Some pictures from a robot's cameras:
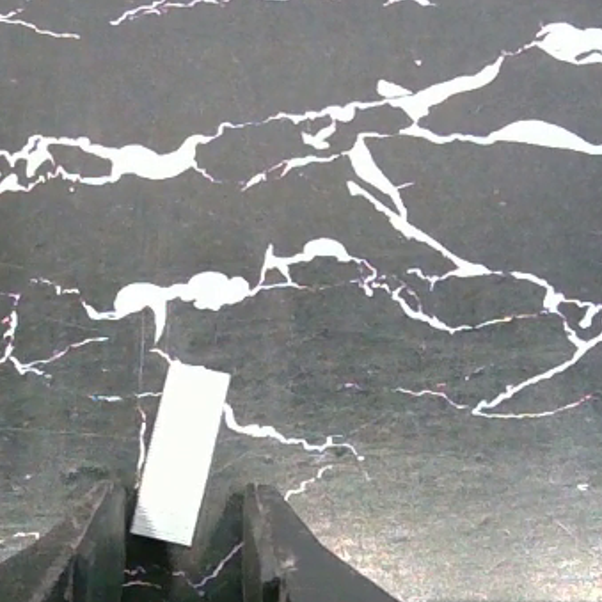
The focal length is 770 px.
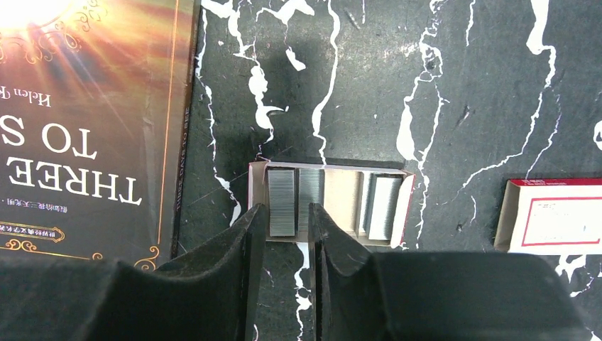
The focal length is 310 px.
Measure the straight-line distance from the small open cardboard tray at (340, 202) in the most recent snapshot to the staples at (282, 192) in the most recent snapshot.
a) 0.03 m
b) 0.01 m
a

